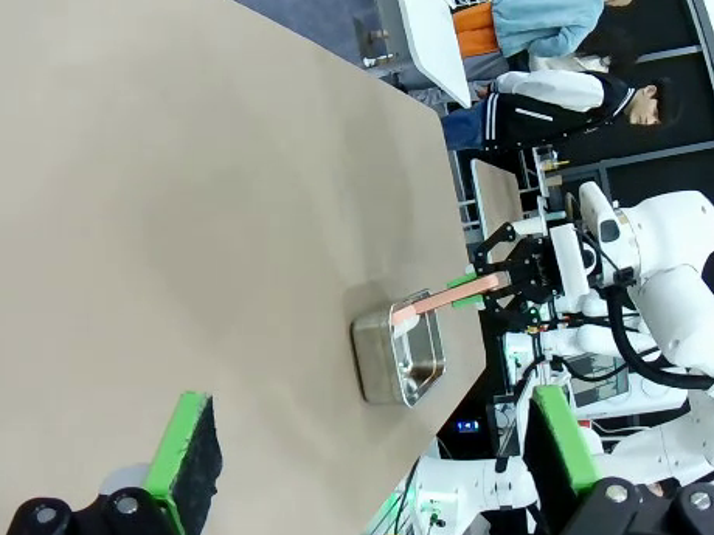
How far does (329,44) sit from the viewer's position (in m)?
3.014

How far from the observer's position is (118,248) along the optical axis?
14.20 inches

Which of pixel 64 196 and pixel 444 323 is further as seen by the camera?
pixel 444 323

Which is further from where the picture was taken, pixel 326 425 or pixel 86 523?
pixel 326 425

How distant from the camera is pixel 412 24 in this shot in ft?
4.144

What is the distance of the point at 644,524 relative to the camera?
0.096 metres

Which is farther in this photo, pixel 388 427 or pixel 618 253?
pixel 388 427

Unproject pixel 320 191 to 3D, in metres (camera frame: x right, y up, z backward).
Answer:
(-0.042, 0.088, -0.649)

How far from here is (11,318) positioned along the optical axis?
276 millimetres

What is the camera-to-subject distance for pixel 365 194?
2.535 ft

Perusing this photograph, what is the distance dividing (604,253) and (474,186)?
5.175 ft

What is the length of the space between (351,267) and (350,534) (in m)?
0.317

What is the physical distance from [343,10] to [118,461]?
11.347 feet

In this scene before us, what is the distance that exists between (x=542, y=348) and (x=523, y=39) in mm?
1957

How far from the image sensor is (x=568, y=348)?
2113mm

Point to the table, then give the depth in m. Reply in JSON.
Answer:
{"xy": [101, 179], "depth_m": 0.352}

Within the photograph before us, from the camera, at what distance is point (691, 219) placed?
59.8 centimetres

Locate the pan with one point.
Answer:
[398,355]

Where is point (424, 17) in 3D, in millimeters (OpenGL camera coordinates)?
(178, 661, -1388)
